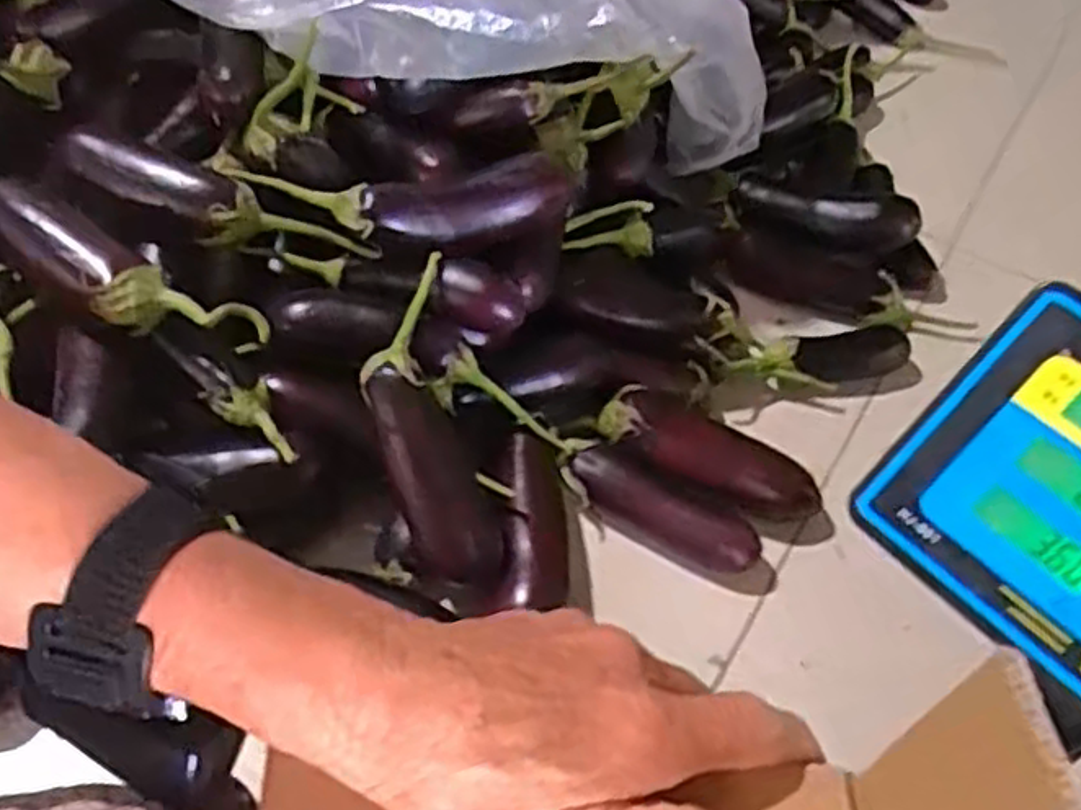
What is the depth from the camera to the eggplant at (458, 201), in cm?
77.1
